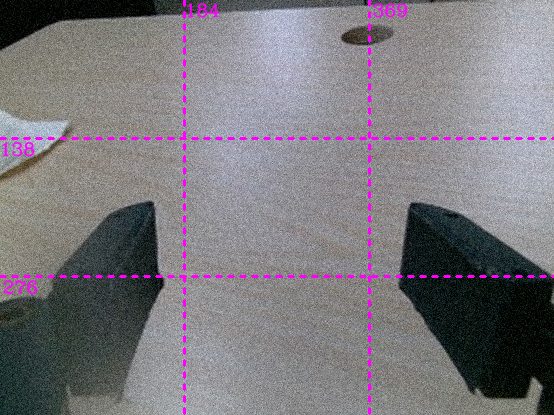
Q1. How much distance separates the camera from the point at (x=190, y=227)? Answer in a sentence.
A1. The point at (x=190, y=227) sits about 0.233 meters away.

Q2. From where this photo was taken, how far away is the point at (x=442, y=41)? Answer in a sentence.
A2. The point at (x=442, y=41) sits about 0.365 meters away.

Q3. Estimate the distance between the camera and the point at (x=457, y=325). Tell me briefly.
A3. Approximately 0.083 meters.

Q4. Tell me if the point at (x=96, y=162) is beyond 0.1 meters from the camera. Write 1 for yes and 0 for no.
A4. 1

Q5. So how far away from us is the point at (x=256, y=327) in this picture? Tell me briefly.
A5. 0.180 meters or so.

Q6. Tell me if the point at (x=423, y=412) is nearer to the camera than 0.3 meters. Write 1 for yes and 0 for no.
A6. 1

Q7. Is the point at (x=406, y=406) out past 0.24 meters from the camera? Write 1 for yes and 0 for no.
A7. 0

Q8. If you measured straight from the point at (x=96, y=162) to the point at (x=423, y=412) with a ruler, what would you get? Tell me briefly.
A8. Around 0.267 meters.

